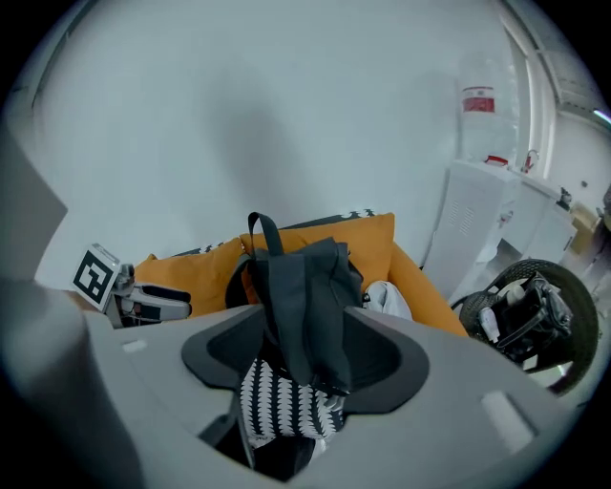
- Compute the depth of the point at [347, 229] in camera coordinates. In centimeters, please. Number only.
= 46.7
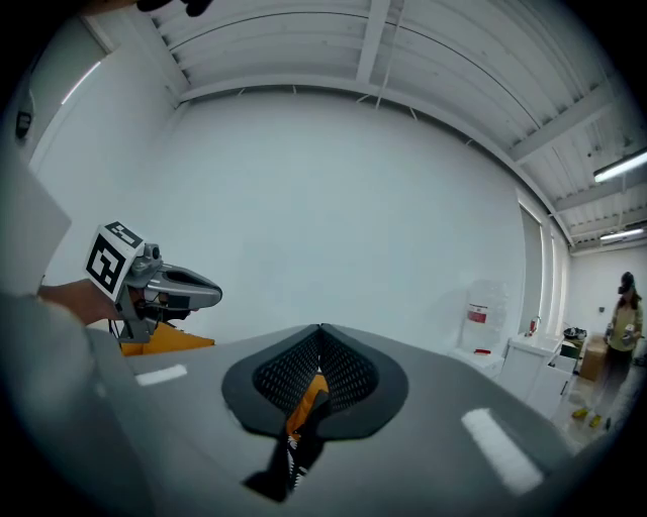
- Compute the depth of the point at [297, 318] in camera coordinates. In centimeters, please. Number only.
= 80.6
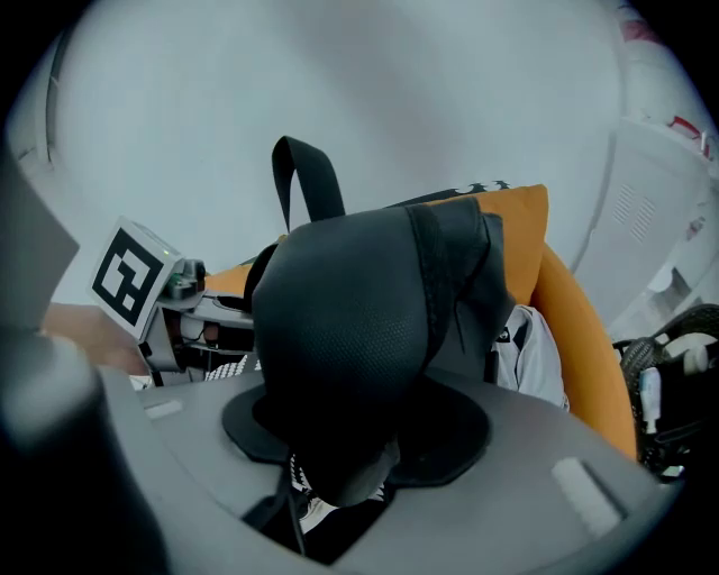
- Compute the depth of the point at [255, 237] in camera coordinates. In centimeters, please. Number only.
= 52.9
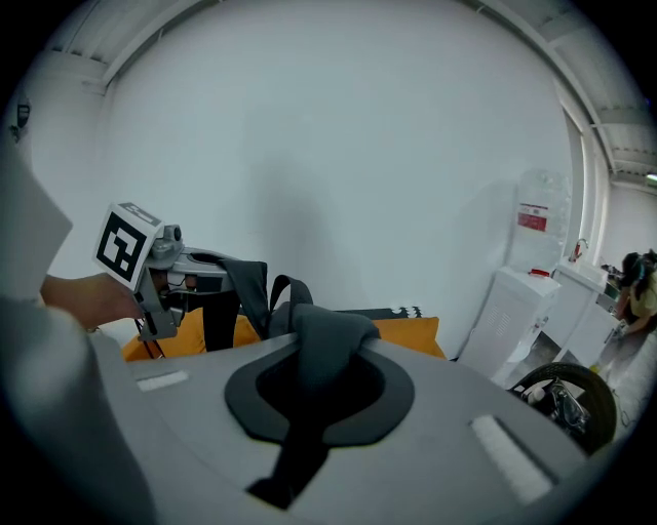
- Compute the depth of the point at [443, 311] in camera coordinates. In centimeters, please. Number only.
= 67.6
